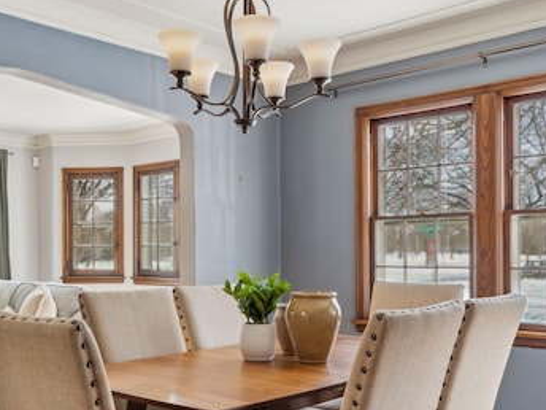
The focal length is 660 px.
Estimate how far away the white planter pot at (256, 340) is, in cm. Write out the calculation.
Endpoints: (258, 323), (258, 362)
Physical size ≈ 14.6 cm
Size in the image = 362 - 323 = 39 px
Depth = focal length × physical size / size in the image = 660 × 14.6 / 39 = 247.1 cm
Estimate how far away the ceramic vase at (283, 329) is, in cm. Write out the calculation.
Endpoints: (279, 304), (286, 356)
Physical size ≈ 21.6 cm
Size in the image = √((286 - 279)² + (356 - 304)²) = 52 px
Depth = focal length × physical size / size in the image = 660 × 21.6 / 52 = 274.2 cm
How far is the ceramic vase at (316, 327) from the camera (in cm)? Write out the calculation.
Endpoints: (313, 291), (313, 364)
Physical size ≈ 27.0 cm
Size in the image = 364 - 291 = 73 px
Depth = focal length × physical size / size in the image = 660 × 27.0 / 73 = 244.1 cm
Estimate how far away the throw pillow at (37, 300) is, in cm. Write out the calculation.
Endpoints: (19, 309), (57, 309)
Physical size ≈ 27.3 cm
Size in the image = 57 - 19 = 38 px
Depth = focal length × physical size / size in the image = 660 × 27.3 / 38 = 474.2 cm
